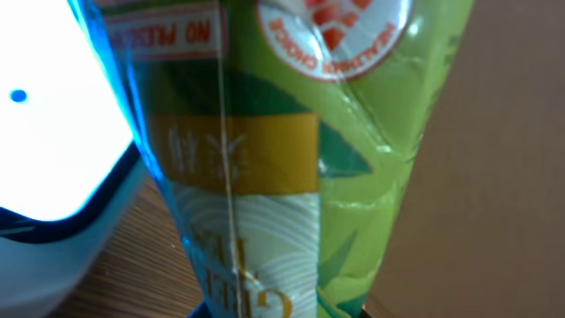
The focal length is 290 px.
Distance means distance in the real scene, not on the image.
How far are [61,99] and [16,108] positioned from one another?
0.44 inches

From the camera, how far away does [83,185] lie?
0.093 metres

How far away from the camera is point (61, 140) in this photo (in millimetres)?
89

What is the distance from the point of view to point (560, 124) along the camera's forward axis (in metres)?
0.216

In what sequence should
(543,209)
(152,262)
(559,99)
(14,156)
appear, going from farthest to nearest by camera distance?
(543,209)
(559,99)
(152,262)
(14,156)

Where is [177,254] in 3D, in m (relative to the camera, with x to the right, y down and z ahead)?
(-0.069, 0.066, 0.192)

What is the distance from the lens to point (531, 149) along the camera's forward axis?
0.779ft

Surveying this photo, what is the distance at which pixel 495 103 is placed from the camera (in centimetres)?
21.0

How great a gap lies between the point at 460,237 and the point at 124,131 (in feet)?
1.298

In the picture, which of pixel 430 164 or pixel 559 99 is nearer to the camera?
pixel 559 99

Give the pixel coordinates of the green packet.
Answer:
(282, 159)

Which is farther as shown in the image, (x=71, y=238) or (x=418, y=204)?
(x=418, y=204)

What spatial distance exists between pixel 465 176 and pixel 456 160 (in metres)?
0.028

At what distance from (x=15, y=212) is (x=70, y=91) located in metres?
0.039

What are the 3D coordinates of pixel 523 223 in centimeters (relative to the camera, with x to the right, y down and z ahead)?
(27.0, 7.3, 31.5)

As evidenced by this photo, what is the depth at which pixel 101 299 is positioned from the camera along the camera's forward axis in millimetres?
147

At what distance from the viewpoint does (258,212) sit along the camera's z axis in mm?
55

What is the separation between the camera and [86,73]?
0.095 metres
